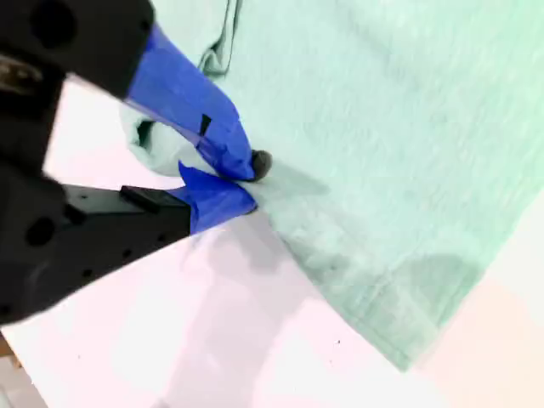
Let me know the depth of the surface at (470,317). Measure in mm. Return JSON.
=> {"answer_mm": 129}
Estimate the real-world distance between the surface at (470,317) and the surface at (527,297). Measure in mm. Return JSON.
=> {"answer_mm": 19}
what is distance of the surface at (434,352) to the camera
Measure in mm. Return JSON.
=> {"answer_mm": 133}
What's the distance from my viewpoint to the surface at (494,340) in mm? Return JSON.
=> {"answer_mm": 127}
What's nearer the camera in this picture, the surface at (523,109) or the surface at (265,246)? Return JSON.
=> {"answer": "surface at (523,109)"}
